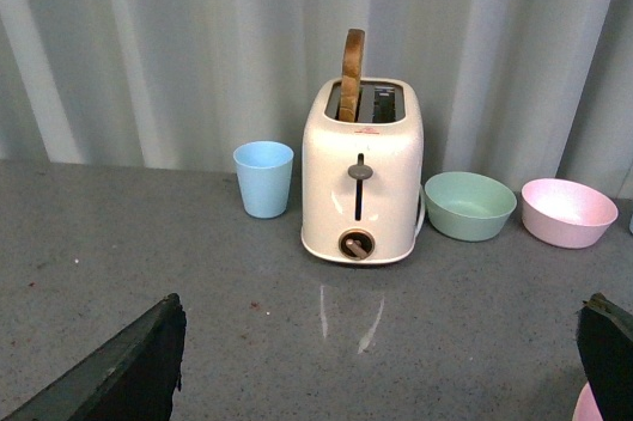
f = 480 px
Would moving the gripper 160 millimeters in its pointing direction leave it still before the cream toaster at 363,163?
Yes
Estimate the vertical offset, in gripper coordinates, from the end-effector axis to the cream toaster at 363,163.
125 millimeters down
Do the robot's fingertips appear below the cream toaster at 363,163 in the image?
Yes
